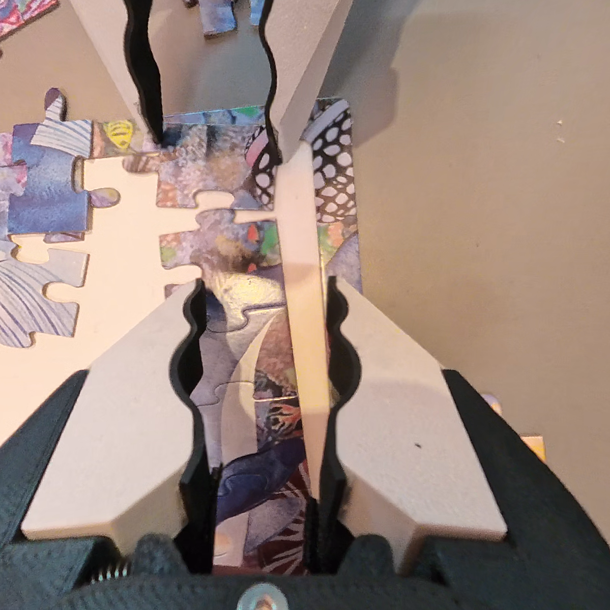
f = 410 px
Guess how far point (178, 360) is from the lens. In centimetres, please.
Approx. 9.3 cm.
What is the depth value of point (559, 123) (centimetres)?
Approx. 16.8 cm.
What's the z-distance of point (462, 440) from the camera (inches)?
Approx. 3.1 in.
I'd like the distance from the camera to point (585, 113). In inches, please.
Approx. 6.6 in.
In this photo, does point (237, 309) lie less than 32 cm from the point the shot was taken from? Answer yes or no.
Yes.
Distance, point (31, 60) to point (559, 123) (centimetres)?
Approx. 21.6 cm.
